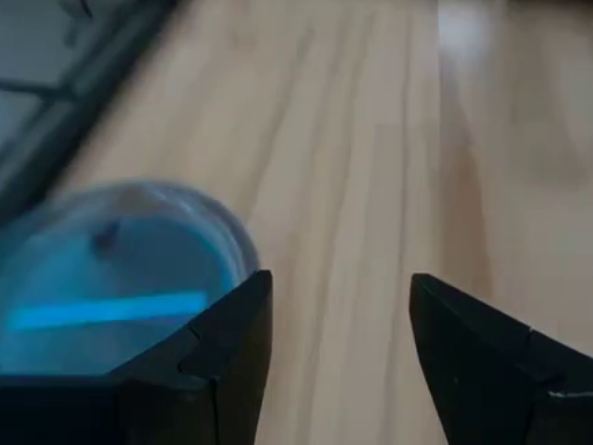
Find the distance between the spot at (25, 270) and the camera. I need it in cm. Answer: about 22.8 cm
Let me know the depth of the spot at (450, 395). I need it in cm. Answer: about 8.3 cm
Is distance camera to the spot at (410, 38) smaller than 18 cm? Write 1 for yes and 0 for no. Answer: 0
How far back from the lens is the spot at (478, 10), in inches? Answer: about 16.2 in
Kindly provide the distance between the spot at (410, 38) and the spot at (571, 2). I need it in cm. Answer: about 18.0 cm
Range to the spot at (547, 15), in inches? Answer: about 15.8 in
